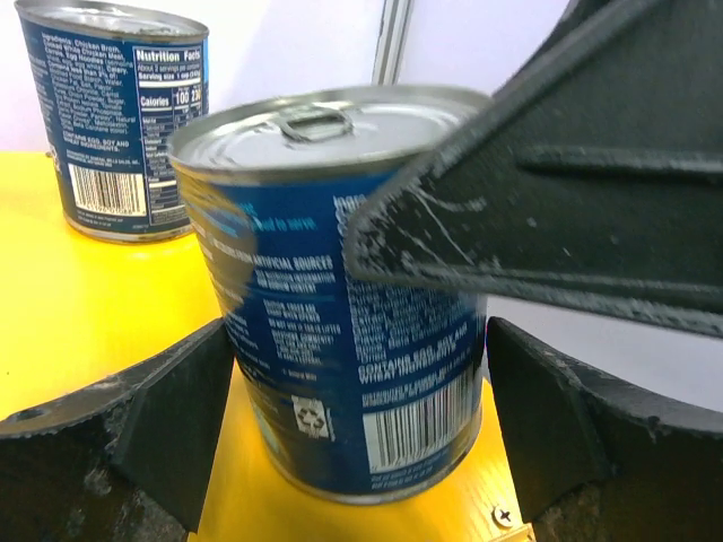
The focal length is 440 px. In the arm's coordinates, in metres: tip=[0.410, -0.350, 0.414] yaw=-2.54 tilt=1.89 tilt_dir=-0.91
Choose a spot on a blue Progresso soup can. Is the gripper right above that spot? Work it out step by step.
Blue Progresso soup can: pixel (363, 372)
Going straight down, the gripper lands at: (342, 425)
Error right in the picture ≈ -0.003 m
Error up in the picture ≈ -0.042 m, ignoring height (the point only appears above the landing spot because of the viewpoint)
Picture right, in the arm's axes = (cos(yaw), sin(yaw)) = (cos(-2.54), sin(-2.54)) = (-0.824, -0.566)
Picture up, in the arm's axes = (-sin(yaw), cos(yaw)) = (0.566, -0.824)
Move = error right × picture right + error up × picture up = -0.003 × (-0.824, -0.566) + (-0.042) × (0.566, -0.824) = (-0.021, 0.036) m
New position = tip + move = (0.410, -0.350) + (-0.021, 0.036) = (0.389, -0.314) m
Distance to move = √((-0.021)² + 0.036²) = 0.042 m
Lined up (within 0.02 m)? 0.042 ≥ 0.02, so no
